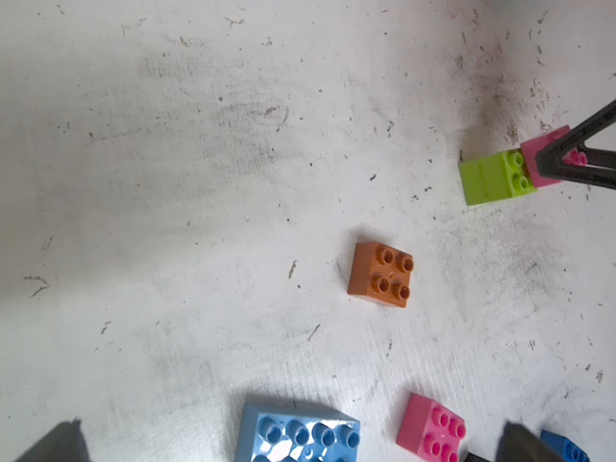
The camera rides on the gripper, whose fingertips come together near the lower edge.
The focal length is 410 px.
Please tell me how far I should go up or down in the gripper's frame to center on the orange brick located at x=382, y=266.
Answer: down 2.1 inches
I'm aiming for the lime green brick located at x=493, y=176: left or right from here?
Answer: right
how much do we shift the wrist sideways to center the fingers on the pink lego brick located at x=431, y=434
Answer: right 3.4 inches
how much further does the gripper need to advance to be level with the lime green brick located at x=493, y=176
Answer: 8.7 inches
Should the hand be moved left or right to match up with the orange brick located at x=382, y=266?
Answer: right
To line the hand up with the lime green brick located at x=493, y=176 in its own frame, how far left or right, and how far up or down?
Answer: right 5.9 inches / down 1.1 inches
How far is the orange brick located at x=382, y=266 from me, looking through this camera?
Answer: 9.8 inches
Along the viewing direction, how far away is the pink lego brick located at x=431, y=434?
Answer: 10.0 inches
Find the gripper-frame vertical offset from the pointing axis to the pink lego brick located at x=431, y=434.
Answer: down 5.5 inches
